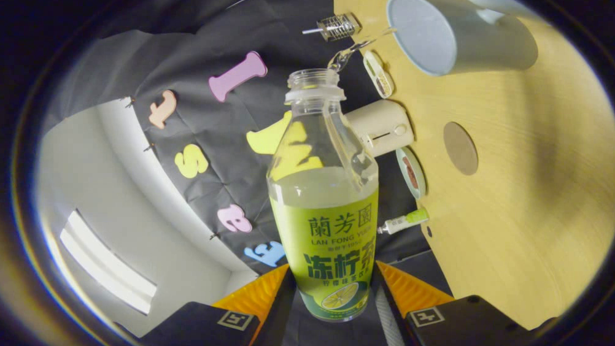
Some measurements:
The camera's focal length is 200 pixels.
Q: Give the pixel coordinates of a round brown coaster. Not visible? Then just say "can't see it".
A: (460, 147)
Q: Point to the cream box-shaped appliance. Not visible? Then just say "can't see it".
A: (380, 127)
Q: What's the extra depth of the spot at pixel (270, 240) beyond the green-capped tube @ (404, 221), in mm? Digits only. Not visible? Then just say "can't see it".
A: 577
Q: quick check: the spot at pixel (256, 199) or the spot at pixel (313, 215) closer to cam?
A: spot at pixel (313, 215)
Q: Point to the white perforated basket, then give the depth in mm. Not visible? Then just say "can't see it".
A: can't see it
